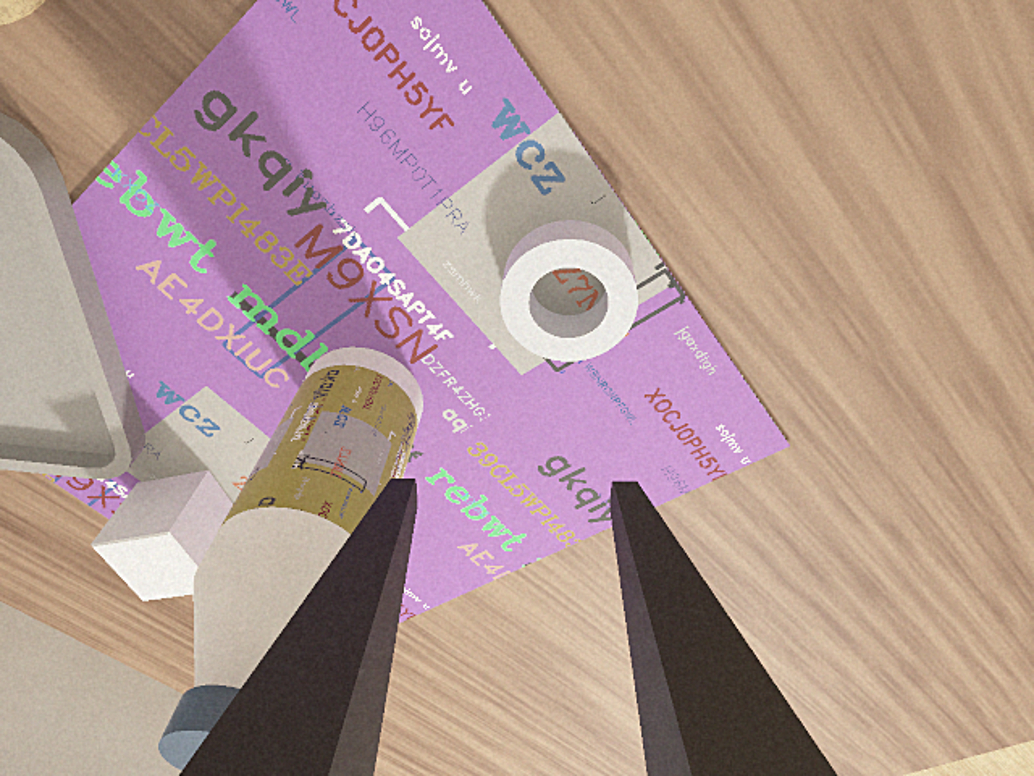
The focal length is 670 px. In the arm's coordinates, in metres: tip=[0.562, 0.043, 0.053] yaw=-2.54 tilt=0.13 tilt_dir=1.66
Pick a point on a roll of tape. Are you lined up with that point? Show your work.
Roll of tape: at (569, 328)
Where the gripper would land: (536, 265)
Gap right in the picture ~ 0.015 m
Gap up in the picture ~ -0.022 m
Picture right, in the arm's axes = (cos(yaw), sin(yaw)) = (cos(-2.54), sin(-2.54)) = (-0.824, -0.566)
Picture up, in the arm's axes = (-sin(yaw), cos(yaw)) = (0.566, -0.824)
Move = gap right * picture right + gap up * picture up = 0.015 * (-0.824, -0.566) + (-0.022) * (0.566, -0.824) = (-0.025, 0.010) m
Goal = tip + move = (0.562, 0.043) + (-0.025, 0.010) = (0.537, 0.053) m
Length of the move = sqrt((-0.025)**2 + 0.010**2) = 0.027 m
Lined up (within 0.02 m)? 0.027 >= 0.02, so no
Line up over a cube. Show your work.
Cube: at (163, 532)
Where the gripper would land: (536, 265)
Gap right in the picture ~ -0.176 m
Gap up in the picture ~ -0.128 m
Picture right, in the arm's axes = (cos(yaw), sin(yaw)) = (cos(-2.54), sin(-2.54)) = (-0.824, -0.566)
Picture up, in the arm's axes = (-sin(yaw), cos(yaw)) = (0.566, -0.824)
Move = gap right * picture right + gap up * picture up = -0.176 * (-0.824, -0.566) + (-0.128) * (0.566, -0.824) = (0.073, 0.205) m
Goal = tip + move = (0.562, 0.043) + (0.073, 0.205) = (0.635, 0.248) m
Length of the move = sqrt(0.073**2 + 0.205**2) = 0.218 m
Lined up before the move (within 0.02 m)? 0.218 >= 0.02, so no
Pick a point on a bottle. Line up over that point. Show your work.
Bottle: at (291, 524)
Where the gripper would land: (536, 265)
Gap right in the picture ~ -0.076 m
Gap up in the picture ~ -0.045 m
Picture right, in the arm's axes = (cos(yaw), sin(yaw)) = (cos(-2.54), sin(-2.54)) = (-0.824, -0.566)
Picture up, in the arm's axes = (-sin(yaw), cos(yaw)) = (0.566, -0.824)
Move = gap right * picture right + gap up * picture up = -0.076 * (-0.824, -0.566) + (-0.045) * (0.566, -0.824) = (0.037, 0.080) m
Goal = tip + move = (0.562, 0.043) + (0.037, 0.080) = (0.599, 0.123) m
Length of the move = sqrt(0.037**2 + 0.080**2) = 0.088 m
Lined up before the move (within 0.02 m)? 0.088 >= 0.02, so no
